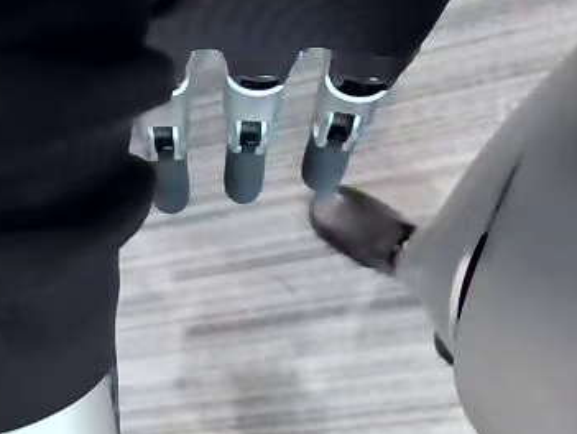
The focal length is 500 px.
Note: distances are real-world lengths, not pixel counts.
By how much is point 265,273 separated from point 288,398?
14.9 cm

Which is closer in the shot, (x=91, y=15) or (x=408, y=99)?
(x=91, y=15)

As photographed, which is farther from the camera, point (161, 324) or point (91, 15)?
point (161, 324)

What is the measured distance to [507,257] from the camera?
0.398ft

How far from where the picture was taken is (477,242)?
0.16 m

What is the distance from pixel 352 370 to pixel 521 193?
47.8cm

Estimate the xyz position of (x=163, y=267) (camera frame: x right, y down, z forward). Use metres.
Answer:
(-0.153, 0.062, 0.599)

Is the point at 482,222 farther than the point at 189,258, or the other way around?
the point at 189,258

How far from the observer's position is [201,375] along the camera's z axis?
581mm

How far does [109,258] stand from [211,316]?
1.763 feet

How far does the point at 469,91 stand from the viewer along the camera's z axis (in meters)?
0.57

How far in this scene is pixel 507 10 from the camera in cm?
57.8

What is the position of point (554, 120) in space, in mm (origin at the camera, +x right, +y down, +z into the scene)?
(59, -21, 118)

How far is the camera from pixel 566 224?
10.3 centimetres

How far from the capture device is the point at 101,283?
0.07 meters

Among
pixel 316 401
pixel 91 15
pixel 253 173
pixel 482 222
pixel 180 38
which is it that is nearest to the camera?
pixel 91 15

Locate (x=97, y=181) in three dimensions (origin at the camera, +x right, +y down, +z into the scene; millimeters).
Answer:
(-23, -4, 60)

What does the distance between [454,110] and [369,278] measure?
0.20 m

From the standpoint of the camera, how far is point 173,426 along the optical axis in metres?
0.58

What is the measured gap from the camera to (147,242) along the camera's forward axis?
1.981ft

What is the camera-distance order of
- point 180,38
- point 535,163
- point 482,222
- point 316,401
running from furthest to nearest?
point 316,401, point 482,222, point 535,163, point 180,38

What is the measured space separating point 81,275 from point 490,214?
4.78 inches
